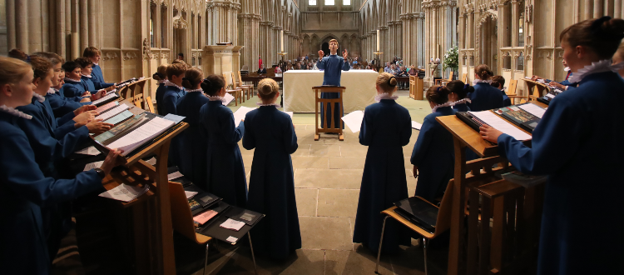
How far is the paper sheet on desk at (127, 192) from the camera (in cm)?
225.4
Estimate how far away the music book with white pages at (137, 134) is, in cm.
212.9
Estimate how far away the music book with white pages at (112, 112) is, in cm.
254.7
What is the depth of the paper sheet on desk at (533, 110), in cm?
241.2
